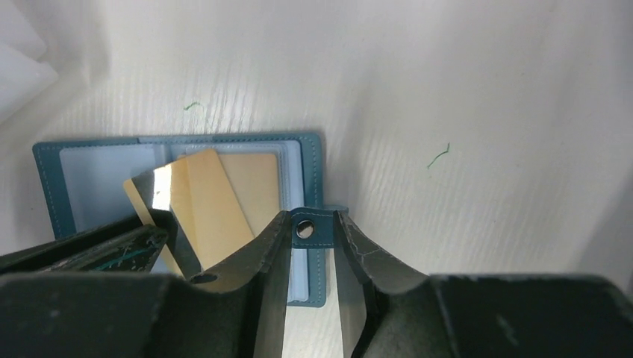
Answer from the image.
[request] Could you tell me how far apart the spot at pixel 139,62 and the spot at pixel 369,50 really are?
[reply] 12.0 cm
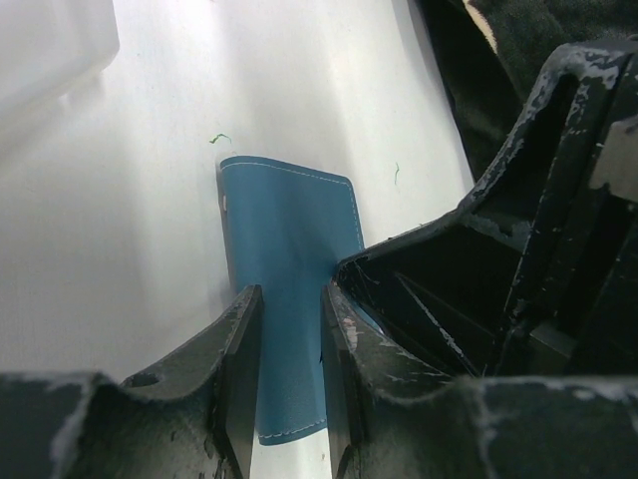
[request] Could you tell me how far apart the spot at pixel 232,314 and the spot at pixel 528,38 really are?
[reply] 28.7 cm
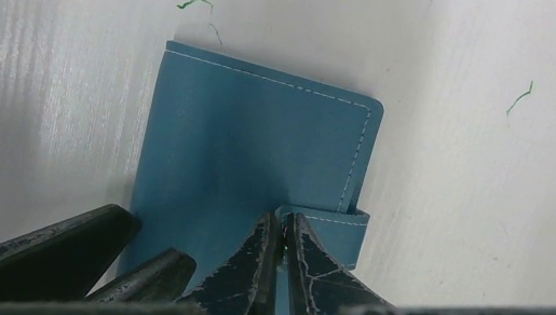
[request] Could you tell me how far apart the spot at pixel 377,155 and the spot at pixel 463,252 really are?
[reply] 6.4 cm
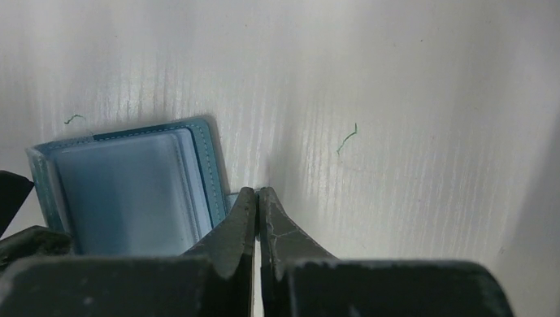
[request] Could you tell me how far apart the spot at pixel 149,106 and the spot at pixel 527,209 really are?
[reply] 20.1 cm
